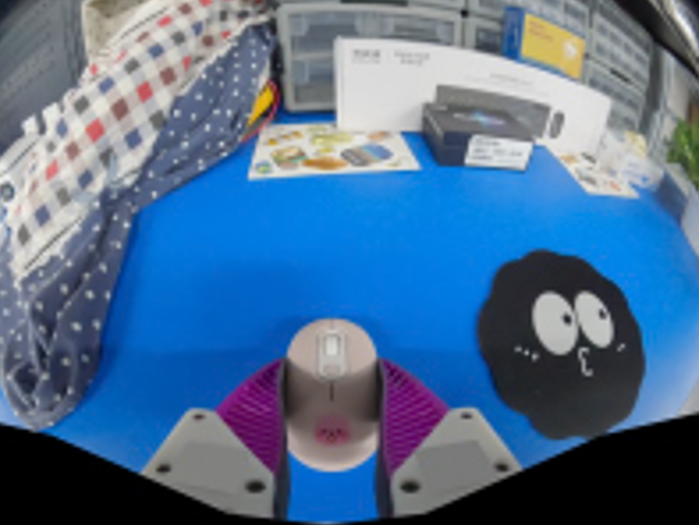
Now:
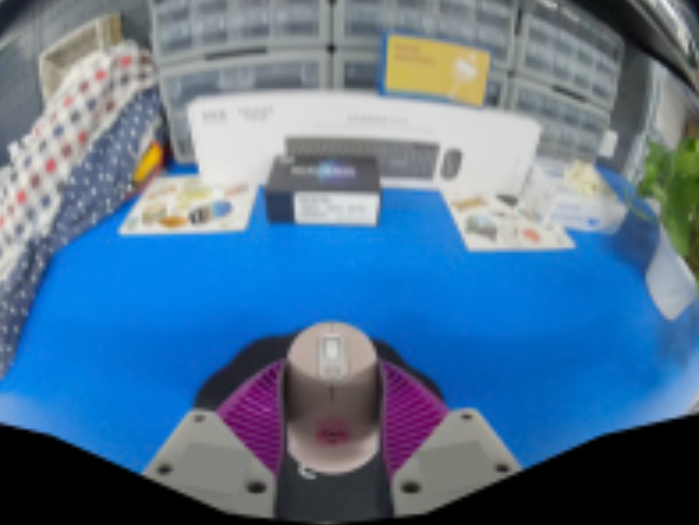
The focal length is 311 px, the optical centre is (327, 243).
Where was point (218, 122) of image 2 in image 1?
[370, 62]
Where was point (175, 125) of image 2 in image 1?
[293, 68]
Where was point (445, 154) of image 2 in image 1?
[553, 115]
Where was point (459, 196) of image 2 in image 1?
[560, 152]
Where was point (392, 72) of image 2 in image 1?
[526, 43]
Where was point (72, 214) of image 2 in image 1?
[171, 158]
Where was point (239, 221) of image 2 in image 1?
[408, 162]
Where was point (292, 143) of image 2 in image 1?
[443, 92]
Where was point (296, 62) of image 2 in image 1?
[434, 19]
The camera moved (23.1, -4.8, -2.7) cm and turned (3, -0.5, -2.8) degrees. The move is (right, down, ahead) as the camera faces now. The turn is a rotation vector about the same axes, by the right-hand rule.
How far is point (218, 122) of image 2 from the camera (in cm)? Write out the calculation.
In image 1: (370, 62)
Lens distortion: too large to triangulate
Depth ≈ 40.7 cm
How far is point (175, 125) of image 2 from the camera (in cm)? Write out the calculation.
In image 1: (293, 68)
Lens distortion: too large to triangulate
Depth ≈ 47.1 cm
